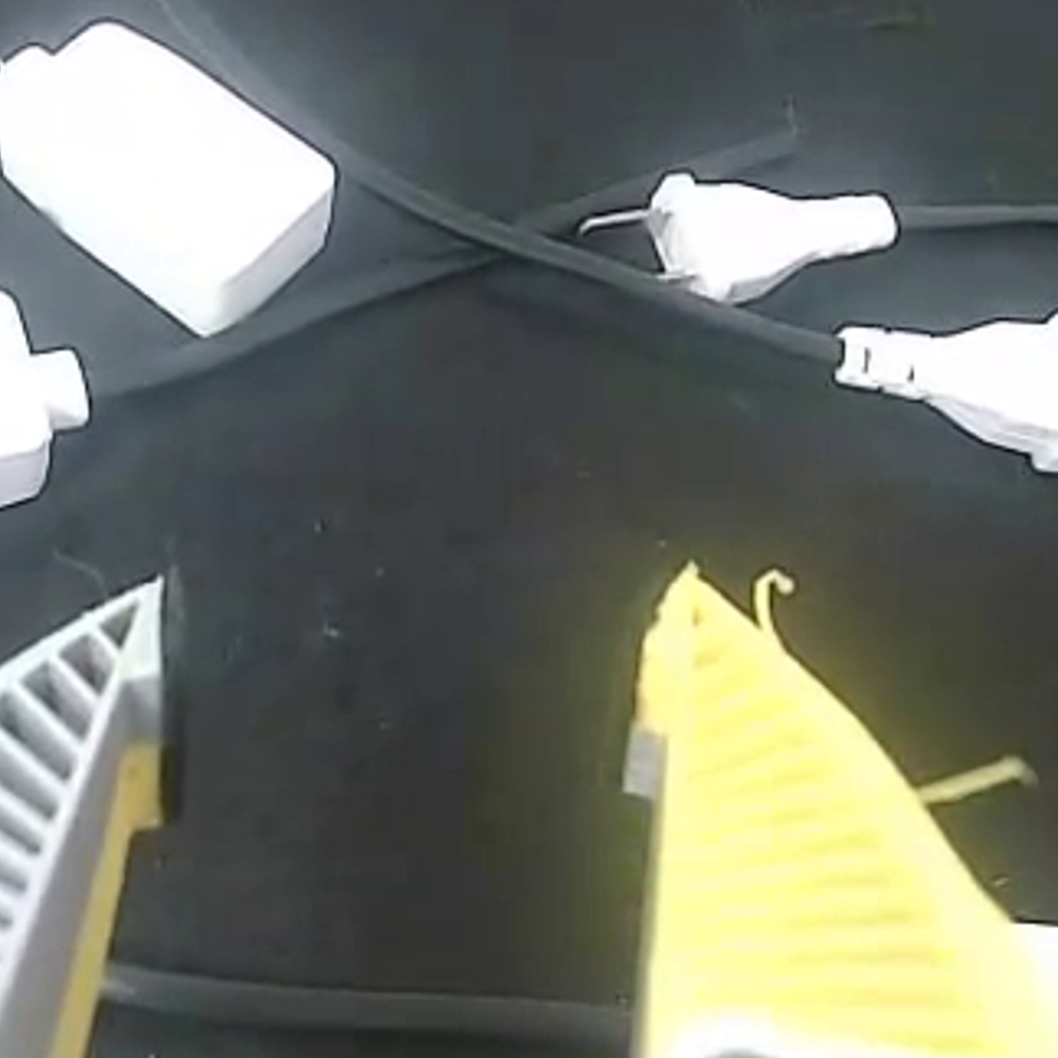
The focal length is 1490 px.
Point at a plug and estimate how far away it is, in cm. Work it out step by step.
Pixel: (1013, 384)
Endpoints: (999, 324), (1008, 451)
Size in pixels = sqrt((1008 - 999)^2 + (451 - 324)^2) = 127 px
Real size: about 2.0 cm
Distance = focal length * real size / size in pixels = 1490 * 2.0 / 127 = 23.5 cm
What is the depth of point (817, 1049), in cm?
7.9
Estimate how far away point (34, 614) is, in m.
0.20
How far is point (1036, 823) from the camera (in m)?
0.20
